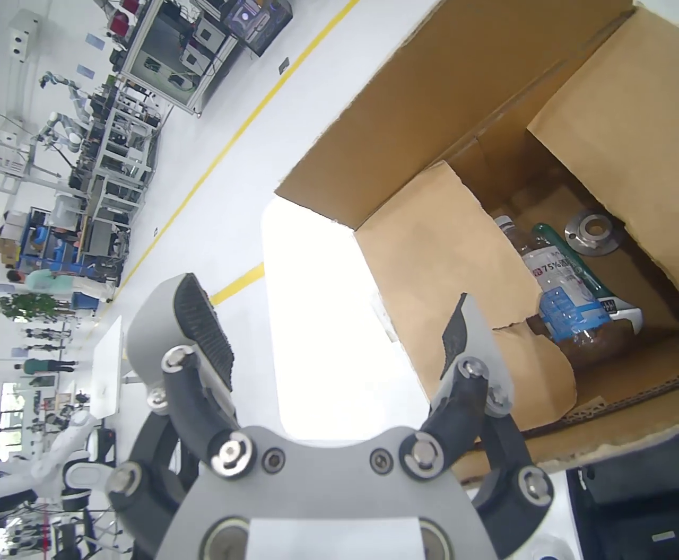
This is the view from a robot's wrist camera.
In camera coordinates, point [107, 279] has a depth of 467.1 centimeters.
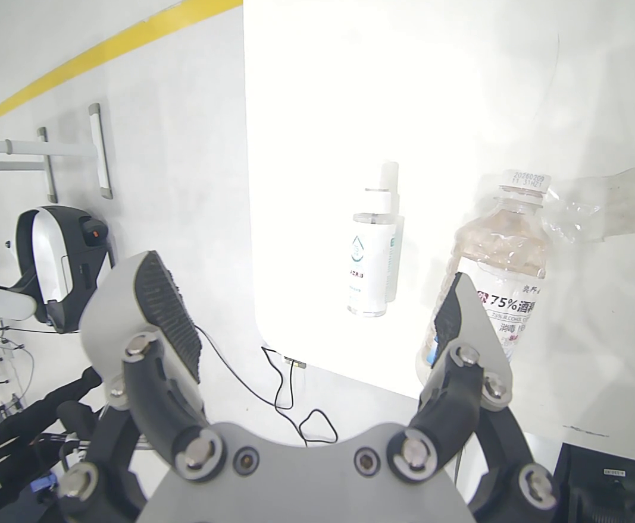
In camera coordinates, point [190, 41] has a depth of 107.4 centimeters.
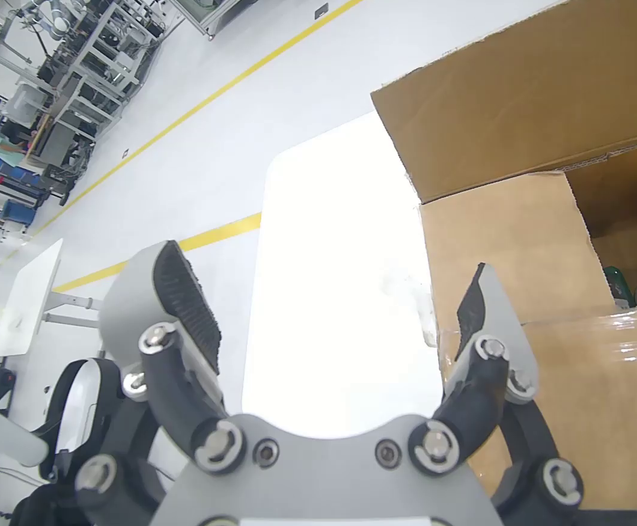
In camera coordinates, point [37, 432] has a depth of 158.8 centimeters.
